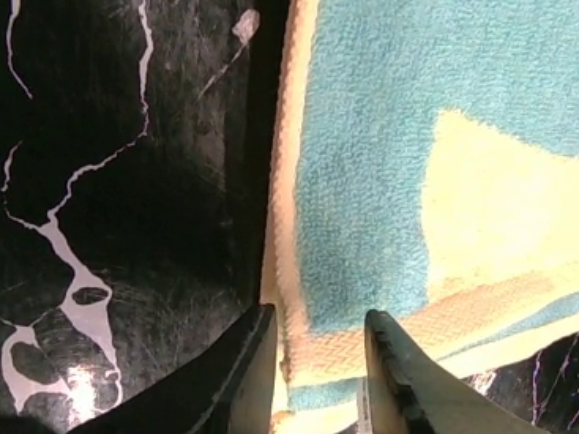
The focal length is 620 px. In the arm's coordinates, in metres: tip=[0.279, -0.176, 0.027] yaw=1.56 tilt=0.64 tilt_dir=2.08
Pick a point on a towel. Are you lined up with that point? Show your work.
Towel: pixel (530, 52)
Going straight down, the gripper lands at: (292, 298)
Gap right in the image ≈ 0.068 m
Gap up in the image ≈ 0.055 m
Image right, in the arm's axes = (cos(yaw), sin(yaw)) = (cos(1.56), sin(1.56)) = (0.011, 1.000)
Image up, in the arm's axes = (-sin(yaw), cos(yaw)) = (-1.000, 0.011)
Move = gap right × image right + gap up × image up = 0.068 × (0.011, 1.000) + 0.055 × (-1.000, 0.011) = (-0.054, 0.069) m
New position = tip + move = (0.279, -0.176) + (-0.054, 0.069) = (0.225, -0.107) m
Length of the move = √((-0.054)² + 0.069²) = 0.088 m
Lined up (within 0.02 m)? 0.088 ≥ 0.02, so no
